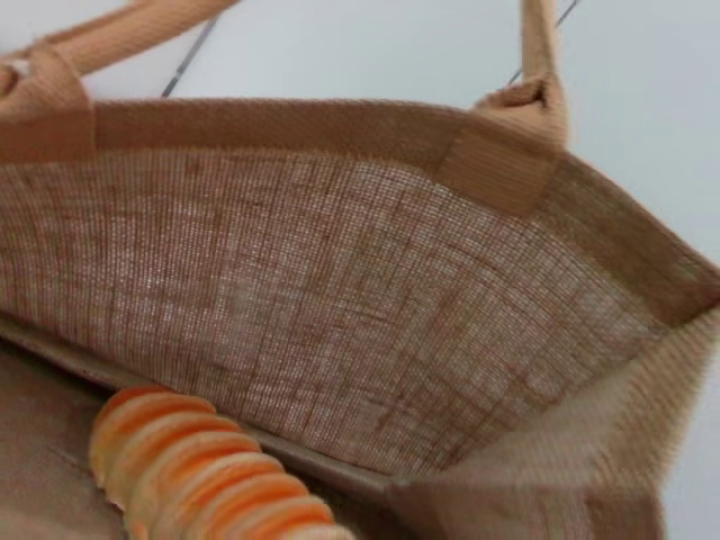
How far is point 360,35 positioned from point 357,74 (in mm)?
41

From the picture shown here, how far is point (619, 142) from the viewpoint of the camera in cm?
44.1

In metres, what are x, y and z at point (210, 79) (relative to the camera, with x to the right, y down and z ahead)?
(-0.181, -0.222, 0.792)

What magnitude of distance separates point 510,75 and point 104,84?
0.50 metres

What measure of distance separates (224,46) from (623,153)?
0.52 metres

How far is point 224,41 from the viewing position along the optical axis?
31.29 inches

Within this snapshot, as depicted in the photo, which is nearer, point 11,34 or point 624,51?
point 624,51

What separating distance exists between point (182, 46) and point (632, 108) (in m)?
0.57

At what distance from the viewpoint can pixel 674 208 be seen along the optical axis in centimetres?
40.8

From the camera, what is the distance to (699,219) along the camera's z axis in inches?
15.62

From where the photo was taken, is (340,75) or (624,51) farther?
(340,75)

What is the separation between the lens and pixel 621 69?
1.490 ft

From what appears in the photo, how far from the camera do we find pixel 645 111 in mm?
436

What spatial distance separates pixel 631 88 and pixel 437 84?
0.17m

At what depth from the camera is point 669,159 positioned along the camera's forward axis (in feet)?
1.37

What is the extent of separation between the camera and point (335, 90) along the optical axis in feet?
2.11

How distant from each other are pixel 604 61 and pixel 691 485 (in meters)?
0.27

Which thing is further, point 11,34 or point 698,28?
point 11,34

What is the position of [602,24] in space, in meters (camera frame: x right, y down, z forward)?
(0.161, -0.170, 0.472)

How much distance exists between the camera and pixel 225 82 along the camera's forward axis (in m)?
0.77

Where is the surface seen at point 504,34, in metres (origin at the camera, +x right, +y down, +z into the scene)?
(0.105, -0.183, 0.528)
